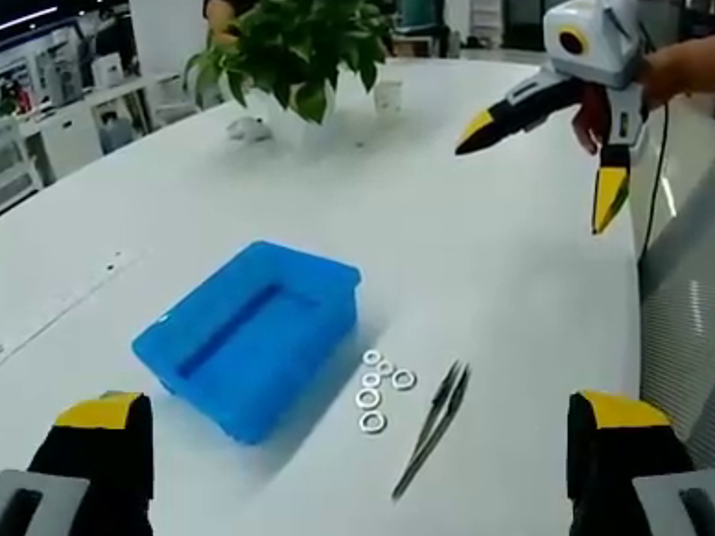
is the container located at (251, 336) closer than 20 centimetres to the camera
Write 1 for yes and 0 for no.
0
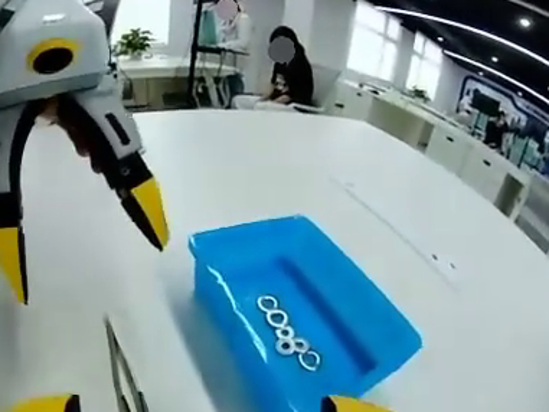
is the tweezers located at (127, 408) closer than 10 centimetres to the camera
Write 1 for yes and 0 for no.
0
